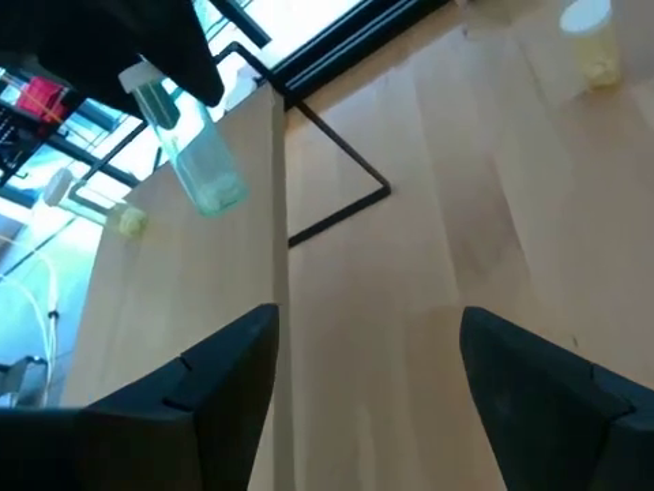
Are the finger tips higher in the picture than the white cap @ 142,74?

no

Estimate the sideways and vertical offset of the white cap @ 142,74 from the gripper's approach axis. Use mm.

left 82 mm and up 61 mm

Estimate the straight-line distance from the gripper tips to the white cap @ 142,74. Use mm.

~130 mm

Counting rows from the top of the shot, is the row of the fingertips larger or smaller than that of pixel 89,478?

smaller

